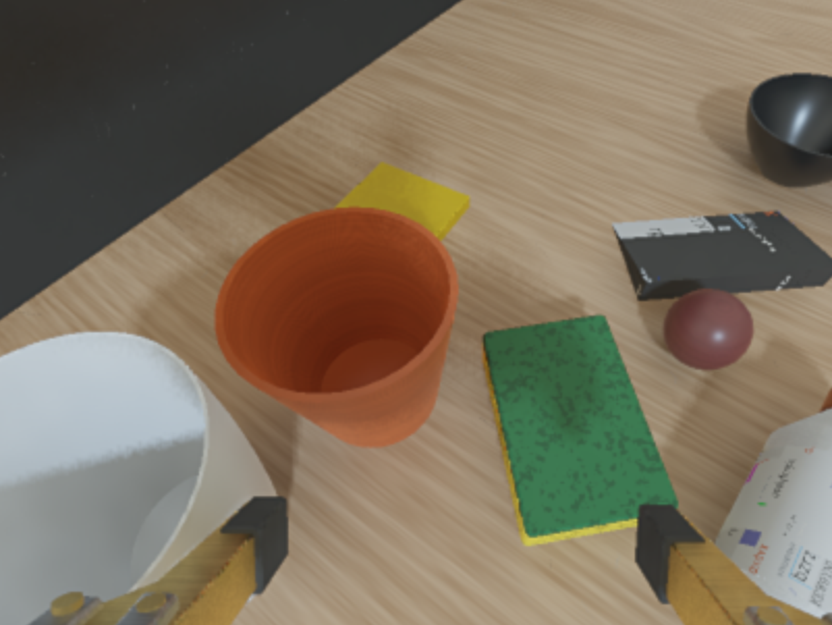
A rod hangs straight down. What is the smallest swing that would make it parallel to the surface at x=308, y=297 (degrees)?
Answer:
10
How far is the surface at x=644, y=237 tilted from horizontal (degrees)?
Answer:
15
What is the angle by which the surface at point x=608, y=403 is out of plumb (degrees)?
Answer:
90
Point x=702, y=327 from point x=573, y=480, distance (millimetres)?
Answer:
93
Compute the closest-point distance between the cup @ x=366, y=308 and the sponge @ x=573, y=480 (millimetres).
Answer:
20
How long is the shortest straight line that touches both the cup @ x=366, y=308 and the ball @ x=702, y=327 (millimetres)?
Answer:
109
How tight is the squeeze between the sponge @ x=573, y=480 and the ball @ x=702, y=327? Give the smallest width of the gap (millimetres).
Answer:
28
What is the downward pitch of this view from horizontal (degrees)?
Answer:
54
